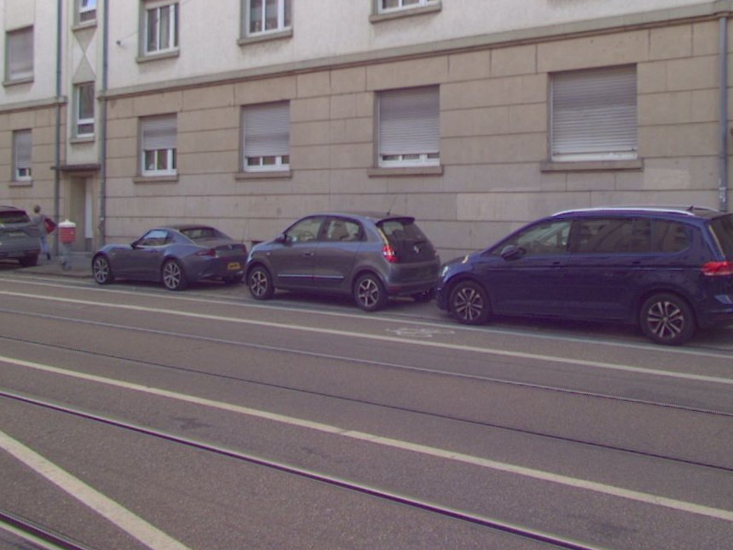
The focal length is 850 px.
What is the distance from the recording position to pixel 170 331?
10623mm

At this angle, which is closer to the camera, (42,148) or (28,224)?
(28,224)

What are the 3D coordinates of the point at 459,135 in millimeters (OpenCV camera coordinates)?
(1849, -2686, 16624)

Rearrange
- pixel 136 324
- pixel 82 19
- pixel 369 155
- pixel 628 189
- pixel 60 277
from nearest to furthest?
pixel 136 324 < pixel 628 189 < pixel 369 155 < pixel 60 277 < pixel 82 19

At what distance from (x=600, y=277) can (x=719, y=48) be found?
5.30 meters

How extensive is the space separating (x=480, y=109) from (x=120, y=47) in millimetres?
12015

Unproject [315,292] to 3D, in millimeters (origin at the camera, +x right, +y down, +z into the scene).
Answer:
(-848, 264, 14214)

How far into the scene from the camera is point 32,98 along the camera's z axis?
26381 millimetres

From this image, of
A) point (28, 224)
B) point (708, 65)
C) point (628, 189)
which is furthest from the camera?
point (28, 224)

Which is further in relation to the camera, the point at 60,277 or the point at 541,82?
the point at 60,277

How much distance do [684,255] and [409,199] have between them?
7946 millimetres

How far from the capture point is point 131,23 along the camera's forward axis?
2312 centimetres

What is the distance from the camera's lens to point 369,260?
44.0ft

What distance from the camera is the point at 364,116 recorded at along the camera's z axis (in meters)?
18.1

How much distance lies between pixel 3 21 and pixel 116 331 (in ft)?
68.5

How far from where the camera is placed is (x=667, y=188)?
14.2 metres

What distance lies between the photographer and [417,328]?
1149 centimetres

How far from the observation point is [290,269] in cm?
1451

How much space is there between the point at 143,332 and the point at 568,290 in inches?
213

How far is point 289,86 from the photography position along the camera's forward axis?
63.7 ft

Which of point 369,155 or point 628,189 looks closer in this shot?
point 628,189

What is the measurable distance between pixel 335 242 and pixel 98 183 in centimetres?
1251

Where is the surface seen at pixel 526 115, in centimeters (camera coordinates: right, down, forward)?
(301, -291, 1569)
